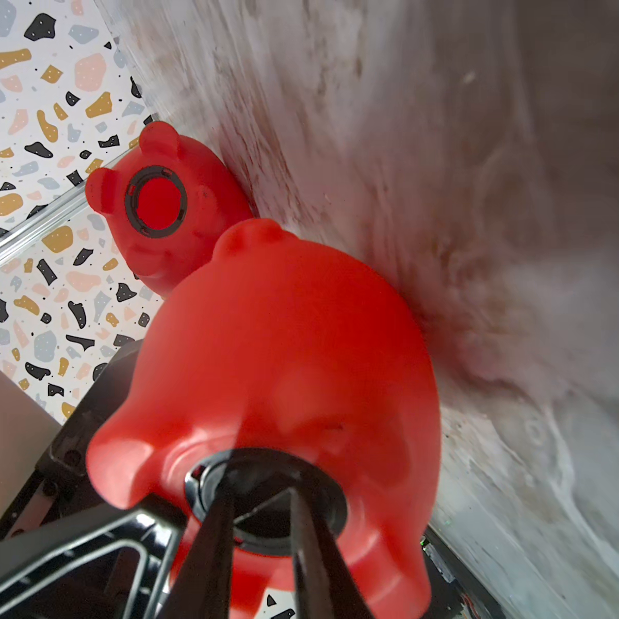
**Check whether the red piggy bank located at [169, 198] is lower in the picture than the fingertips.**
No.

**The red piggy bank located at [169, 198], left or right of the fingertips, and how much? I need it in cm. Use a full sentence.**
The lateral shift required before the jaws line up with the red piggy bank located at [169, 198] is 6.7 cm left.

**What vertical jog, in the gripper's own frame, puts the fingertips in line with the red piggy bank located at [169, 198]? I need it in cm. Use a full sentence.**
In the tool frame, the vertical correction needed to align with the red piggy bank located at [169, 198] is 4.4 cm up.

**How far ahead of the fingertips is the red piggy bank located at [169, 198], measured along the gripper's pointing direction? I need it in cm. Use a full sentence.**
For the fingertips to be even with the red piggy bank located at [169, 198], the arm must advance 18.0 cm.

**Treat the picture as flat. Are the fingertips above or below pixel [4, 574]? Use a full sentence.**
In the picture, the fingertips are above pixel [4, 574].

